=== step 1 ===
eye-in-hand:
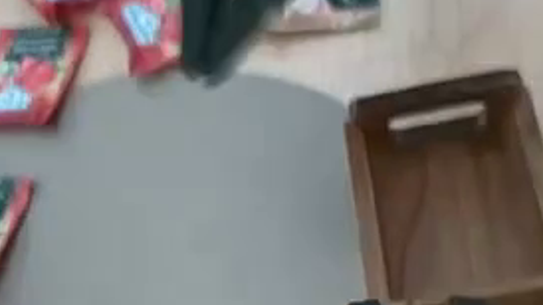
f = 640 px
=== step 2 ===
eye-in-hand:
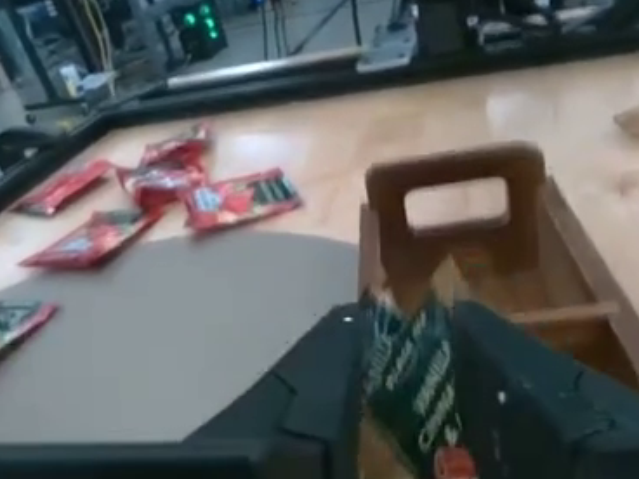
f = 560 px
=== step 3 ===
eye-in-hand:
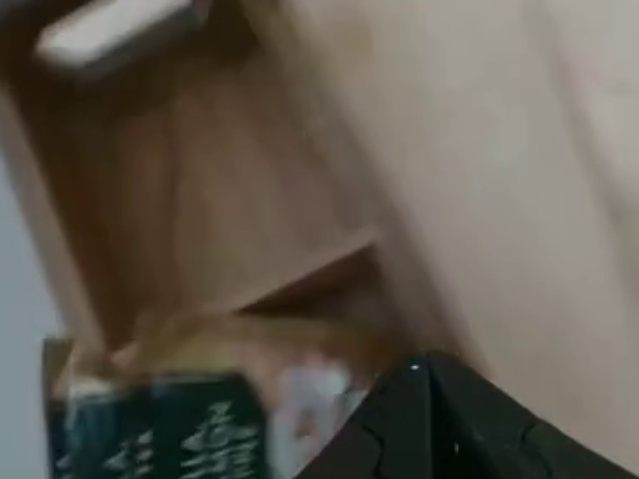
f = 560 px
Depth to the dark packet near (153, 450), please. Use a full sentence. In this image, the depth of the dark packet near (153, 450) is roughly 0.104 meters.
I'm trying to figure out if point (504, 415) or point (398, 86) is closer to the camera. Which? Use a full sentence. Comparing how far point (504, 415) and point (398, 86) are from the camera, the nearer is point (504, 415).
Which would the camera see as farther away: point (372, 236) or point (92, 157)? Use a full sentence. Between point (92, 157) and point (372, 236), the one that lies farther from the camera is point (92, 157).
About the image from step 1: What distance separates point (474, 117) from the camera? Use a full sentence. The picture puts point (474, 117) at a depth of 0.275 meters.
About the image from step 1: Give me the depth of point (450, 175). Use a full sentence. The range from the camera to point (450, 175) is 0.297 meters.
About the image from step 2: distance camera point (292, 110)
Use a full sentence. From the lens, point (292, 110) is about 0.526 meters away.
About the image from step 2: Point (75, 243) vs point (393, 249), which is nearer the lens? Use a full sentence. Between point (75, 243) and point (393, 249), the one that comes first in depth is point (393, 249).
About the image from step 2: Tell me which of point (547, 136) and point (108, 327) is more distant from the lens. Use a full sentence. Comparing point (547, 136) with point (108, 327), the object at greater depth is point (547, 136).
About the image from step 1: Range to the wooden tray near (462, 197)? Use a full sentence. The picture puts the wooden tray near (462, 197) at a depth of 0.292 meters.
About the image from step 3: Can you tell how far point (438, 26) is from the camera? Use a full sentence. The camera is separated from point (438, 26) by 0.169 meters.
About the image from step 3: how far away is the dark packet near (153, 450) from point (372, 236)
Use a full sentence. distance from point (372, 236) to the dark packet near (153, 450) is roughly 0.082 meters
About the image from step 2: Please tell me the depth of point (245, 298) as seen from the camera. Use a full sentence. The range from the camera to point (245, 298) is 0.287 meters.
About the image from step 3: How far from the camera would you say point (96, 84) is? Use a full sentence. The picture puts point (96, 84) at a depth of 0.165 meters.
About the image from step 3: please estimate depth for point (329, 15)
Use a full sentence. Relative to the camera, point (329, 15) sits at a depth of 0.179 meters.
